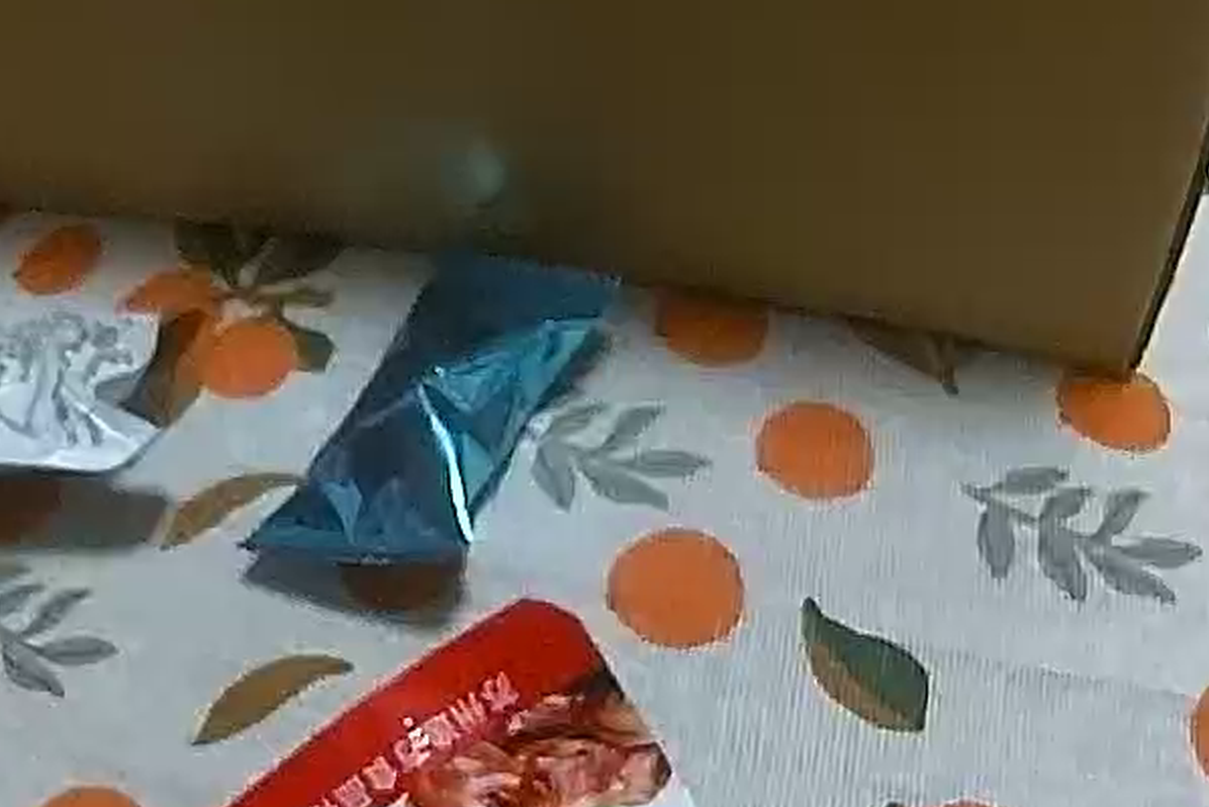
The estimated depth of the teal packet from the camera is 7.1 inches.
The physical width of the teal packet comes out to 1.0 inches.
